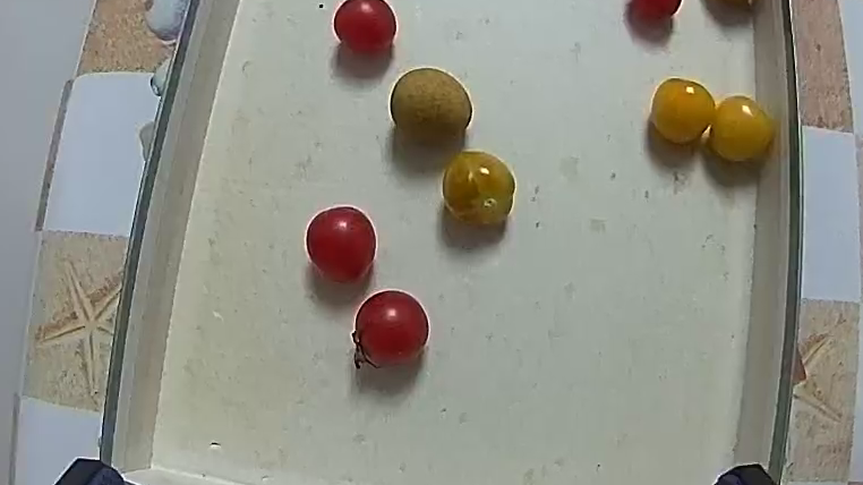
### width of the small glossy yellow cherry tomato near (x=479, y=184)?
roughly 2.3 cm

### From where this photo was taken, how far away is the small glossy yellow cherry tomato near (x=479, y=184)?
Roughly 21.9 cm.

### Give an estimate of the distance between the stray yellow fruit near (x=681, y=112) and the small glossy yellow cherry tomato near (x=479, y=184).
Straight line: 7.4 cm.

